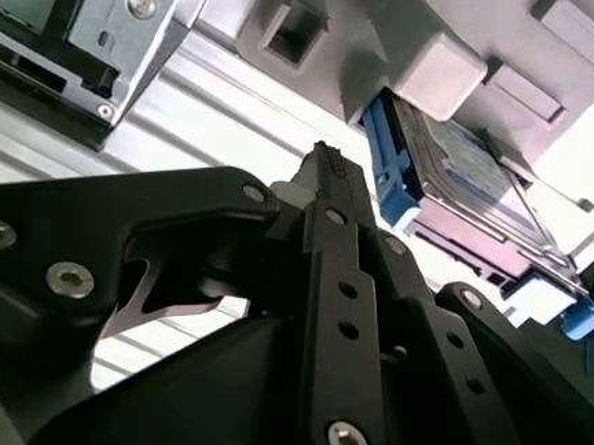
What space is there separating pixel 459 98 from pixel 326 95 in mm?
154

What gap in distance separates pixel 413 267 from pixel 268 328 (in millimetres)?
47

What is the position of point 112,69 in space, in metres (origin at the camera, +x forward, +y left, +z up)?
(0.186, 0.064, 0.053)

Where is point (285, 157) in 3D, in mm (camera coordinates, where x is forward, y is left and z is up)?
(387, 8, 47)

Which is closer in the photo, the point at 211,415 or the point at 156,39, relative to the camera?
the point at 211,415

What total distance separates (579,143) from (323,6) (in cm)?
20.3

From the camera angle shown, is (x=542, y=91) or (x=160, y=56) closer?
(x=160, y=56)

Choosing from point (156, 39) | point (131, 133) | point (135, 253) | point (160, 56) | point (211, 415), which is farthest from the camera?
point (131, 133)

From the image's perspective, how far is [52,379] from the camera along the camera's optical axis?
7.3cm

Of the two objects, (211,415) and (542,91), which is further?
(542,91)

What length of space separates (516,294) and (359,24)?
186 millimetres

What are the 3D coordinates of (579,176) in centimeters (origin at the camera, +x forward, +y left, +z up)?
(39.4, -20.5, 3.3)

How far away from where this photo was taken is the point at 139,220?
0.092 m

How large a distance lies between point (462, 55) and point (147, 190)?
149mm

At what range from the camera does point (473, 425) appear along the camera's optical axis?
7.5 cm

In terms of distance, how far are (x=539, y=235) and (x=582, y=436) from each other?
0.651ft

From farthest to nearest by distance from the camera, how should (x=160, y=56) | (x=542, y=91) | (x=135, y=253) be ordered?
1. (x=542, y=91)
2. (x=160, y=56)
3. (x=135, y=253)

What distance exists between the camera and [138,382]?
6.8 cm

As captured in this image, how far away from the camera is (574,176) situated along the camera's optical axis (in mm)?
394

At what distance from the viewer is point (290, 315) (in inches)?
3.77

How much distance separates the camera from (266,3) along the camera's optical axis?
326 millimetres

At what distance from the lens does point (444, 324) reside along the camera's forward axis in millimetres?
98

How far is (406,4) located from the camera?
0.928 ft
